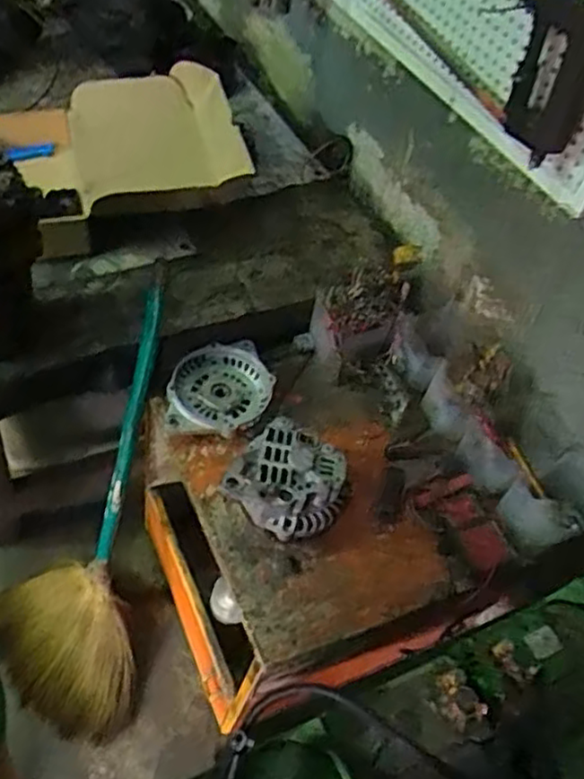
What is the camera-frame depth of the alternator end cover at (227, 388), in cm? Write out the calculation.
Edges: (165, 387), (274, 387)
True span across the view ≈ 15.3 cm
Apparent span = 274 - 165 = 109 px
Focal length ≈ 680 px
Distance = focal length × true span / apparent span = 680 × 15.3 / 109 = 95.4 cm
